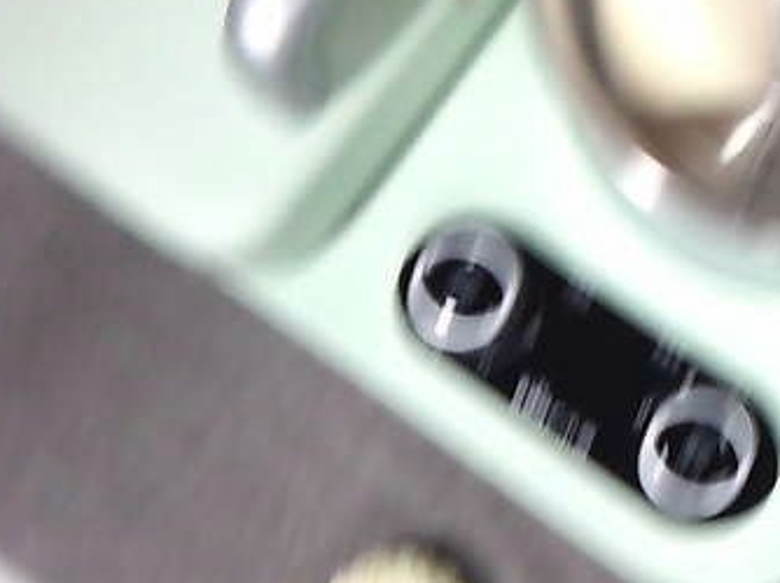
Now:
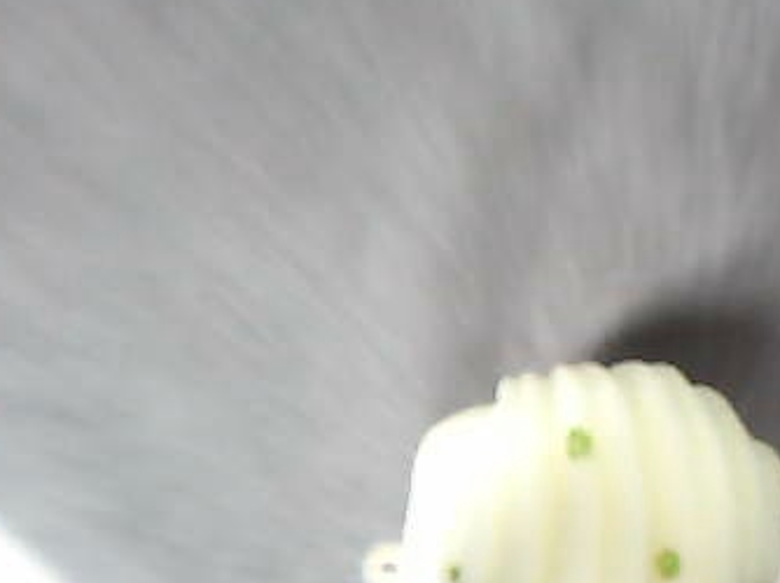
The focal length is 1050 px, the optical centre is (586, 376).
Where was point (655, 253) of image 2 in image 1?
[397, 501]
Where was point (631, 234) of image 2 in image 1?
[386, 494]
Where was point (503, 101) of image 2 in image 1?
[328, 447]
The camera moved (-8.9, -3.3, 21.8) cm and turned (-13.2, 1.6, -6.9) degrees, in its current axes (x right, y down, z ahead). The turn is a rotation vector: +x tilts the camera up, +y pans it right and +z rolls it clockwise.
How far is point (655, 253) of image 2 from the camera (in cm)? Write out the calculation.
Same point in image 1: (397, 501)
Lens distortion: small
Corrected for the turn = (397, 501) rotated by (13.2, -1.6, 6.9) degrees = (367, 233)
Disparity in x = 367 - 655 = -288 px
Pixels from centre = 367 - 586 = -219 px
Depth = (focal length * move right - pixels from centre * move ahead) / disparity = (1050 * (-8.9) - (-219) * 21.8) / (-288) = (-9345 - (-4774.2)) / (-288) = -4570.8 / (-288) = 15.9 cm
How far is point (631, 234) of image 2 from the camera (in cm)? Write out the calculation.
Same point in image 1: (386, 494)
Lens distortion: small
Corrected for the turn = (386, 494) rotated by (13.2, -1.6, 6.9) degrees = (356, 225)
Disparity in x = 356 - 631 = -275 px
Pixels from centre = 356 - 586 = -230 px
Depth = (focal length * move right - pixels from centre * move ahead) / disparity = (1050 * (-8.9) - (-230) * 21.8) / (-275) = (-9345 - (-5014)) / (-275) = -4331 / (-275) = 15.7 cm
